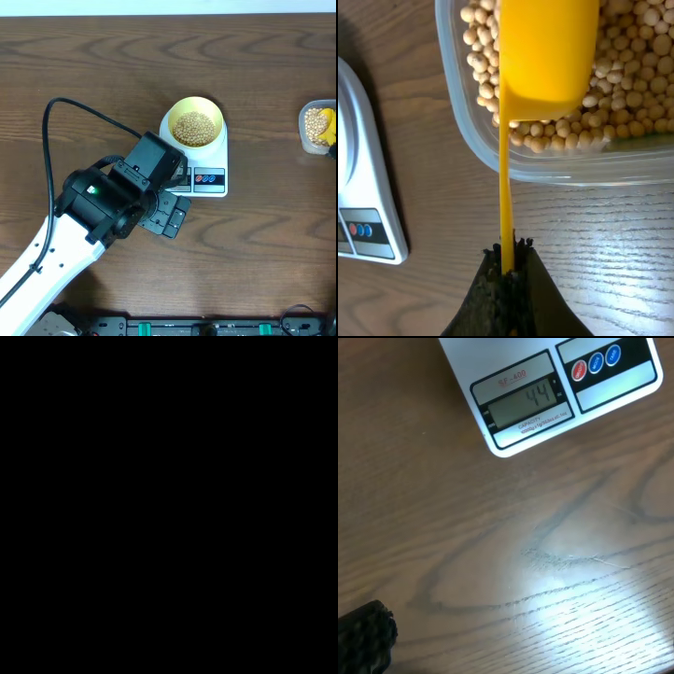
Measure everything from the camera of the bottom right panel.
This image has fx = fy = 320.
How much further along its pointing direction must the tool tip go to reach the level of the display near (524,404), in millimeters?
191 millimeters.
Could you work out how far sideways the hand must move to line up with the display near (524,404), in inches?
0.4 inches to the left.
